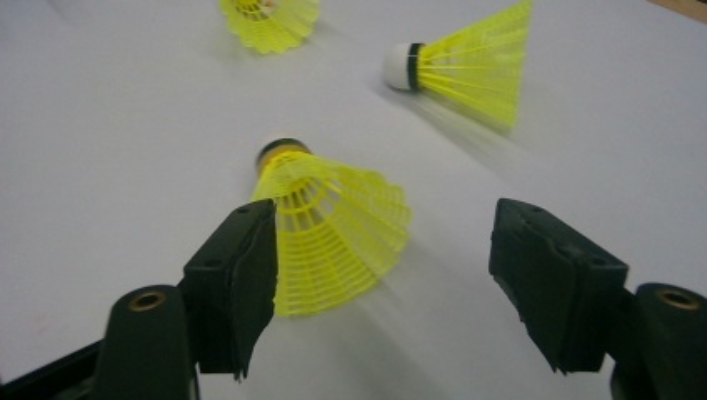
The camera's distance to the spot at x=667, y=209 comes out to 0.185 m.
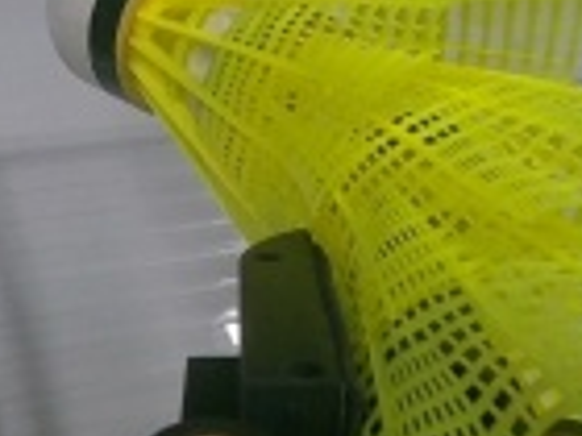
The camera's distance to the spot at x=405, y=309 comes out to 0.085 m.
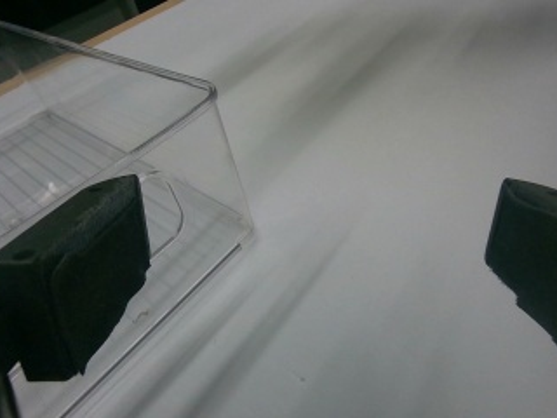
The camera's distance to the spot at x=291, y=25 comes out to 0.381 m.
